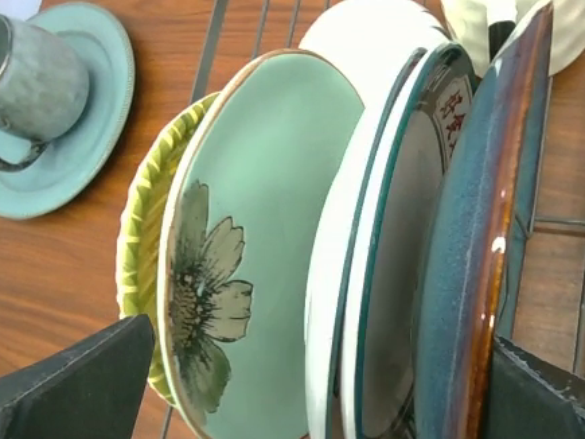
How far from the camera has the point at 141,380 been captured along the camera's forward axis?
142 mm

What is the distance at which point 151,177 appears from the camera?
0.21 meters

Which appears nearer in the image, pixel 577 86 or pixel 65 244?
pixel 577 86

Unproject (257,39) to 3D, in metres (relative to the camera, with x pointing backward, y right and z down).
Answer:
(-0.443, -0.028, -0.148)

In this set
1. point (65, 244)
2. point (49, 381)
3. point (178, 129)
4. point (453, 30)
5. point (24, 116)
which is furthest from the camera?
point (65, 244)

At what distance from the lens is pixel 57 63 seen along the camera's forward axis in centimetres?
46.3

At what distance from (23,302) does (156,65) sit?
9.84 inches

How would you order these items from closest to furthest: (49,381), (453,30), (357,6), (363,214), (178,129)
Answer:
1. (49,381)
2. (363,214)
3. (178,129)
4. (453,30)
5. (357,6)

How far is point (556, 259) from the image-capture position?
0.30 meters

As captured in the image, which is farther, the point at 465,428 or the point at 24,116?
the point at 24,116

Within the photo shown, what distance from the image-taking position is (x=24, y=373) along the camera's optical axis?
104mm

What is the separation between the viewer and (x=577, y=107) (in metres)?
0.32

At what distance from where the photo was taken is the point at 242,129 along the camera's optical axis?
209mm

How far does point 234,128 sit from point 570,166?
0.733ft

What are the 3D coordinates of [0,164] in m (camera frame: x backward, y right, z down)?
(-0.456, -0.243, -0.045)

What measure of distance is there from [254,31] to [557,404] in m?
0.43

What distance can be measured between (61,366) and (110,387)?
19mm

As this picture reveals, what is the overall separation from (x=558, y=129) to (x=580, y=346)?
13.6 centimetres

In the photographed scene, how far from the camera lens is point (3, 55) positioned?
0.44 metres

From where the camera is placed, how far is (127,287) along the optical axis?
0.21m

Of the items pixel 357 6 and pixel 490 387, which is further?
pixel 357 6

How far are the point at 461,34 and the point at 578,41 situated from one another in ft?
0.21

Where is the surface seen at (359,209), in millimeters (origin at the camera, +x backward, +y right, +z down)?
(-142, 18, -3)
